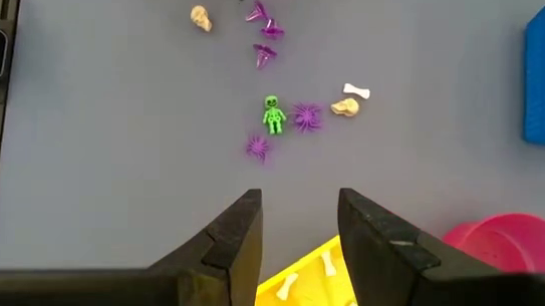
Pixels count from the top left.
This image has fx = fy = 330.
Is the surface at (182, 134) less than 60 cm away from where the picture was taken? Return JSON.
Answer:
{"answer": true}
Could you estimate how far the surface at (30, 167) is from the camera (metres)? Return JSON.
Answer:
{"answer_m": 0.287}
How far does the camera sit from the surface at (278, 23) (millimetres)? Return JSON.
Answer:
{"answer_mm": 317}
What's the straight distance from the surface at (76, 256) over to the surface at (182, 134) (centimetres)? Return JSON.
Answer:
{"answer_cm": 13.6}
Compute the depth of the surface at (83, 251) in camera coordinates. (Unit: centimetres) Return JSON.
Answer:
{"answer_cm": 27.9}
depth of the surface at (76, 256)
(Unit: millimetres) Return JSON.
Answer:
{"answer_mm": 279}
